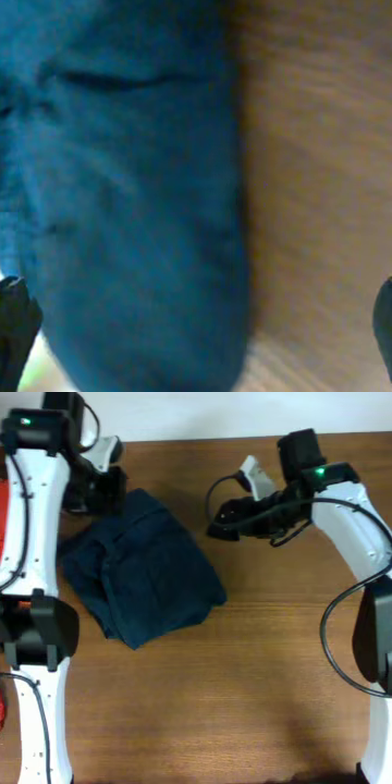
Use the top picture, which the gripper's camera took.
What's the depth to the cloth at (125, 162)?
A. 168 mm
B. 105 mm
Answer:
A
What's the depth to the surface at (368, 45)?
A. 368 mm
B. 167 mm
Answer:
B
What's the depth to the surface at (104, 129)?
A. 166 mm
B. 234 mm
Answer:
A
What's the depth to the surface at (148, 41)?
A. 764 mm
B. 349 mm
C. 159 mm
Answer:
C
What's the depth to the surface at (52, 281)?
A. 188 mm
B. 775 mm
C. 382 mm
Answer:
A
